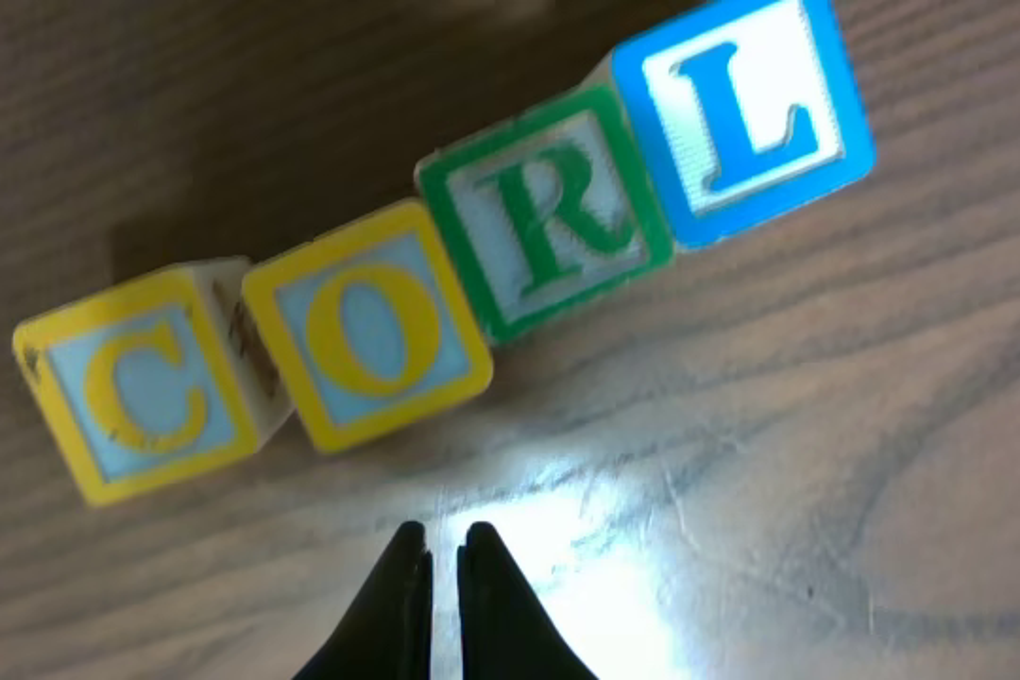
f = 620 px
What width must the gripper clear to close on the green block near column 537, row 189? -> roughly 2.9 centimetres
teleop here, will the yellow-edged block near column 356, row 303 fit between the pads at 4 centimetres open? -> yes
Could you estimate how far the yellow-edged block near column 356, row 303 is from the camera? -> roughly 8.8 centimetres
Determine the distance from the green block near column 537, row 189 to the yellow-edged block near column 356, row 303. -> roughly 3.0 centimetres
